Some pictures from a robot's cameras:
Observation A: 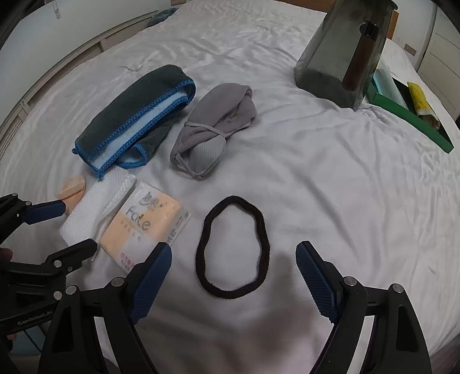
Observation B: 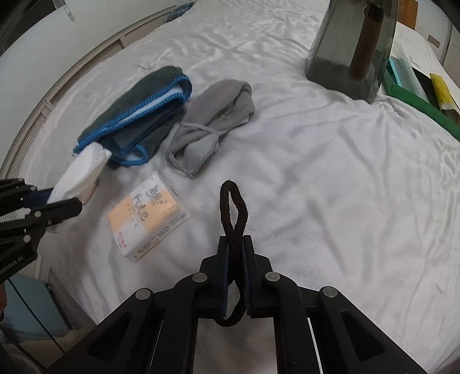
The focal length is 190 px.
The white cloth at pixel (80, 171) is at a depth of 13.6 centimetres.
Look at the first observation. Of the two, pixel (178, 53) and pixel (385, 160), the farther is pixel (178, 53).
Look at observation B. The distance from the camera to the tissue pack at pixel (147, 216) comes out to 14.5 centimetres.
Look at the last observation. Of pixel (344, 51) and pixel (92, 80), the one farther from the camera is pixel (92, 80).
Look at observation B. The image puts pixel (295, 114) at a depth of 19.0 centimetres.
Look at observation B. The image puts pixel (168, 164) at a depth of 18.9 centimetres.
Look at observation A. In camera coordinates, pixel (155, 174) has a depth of 17.4 centimetres.
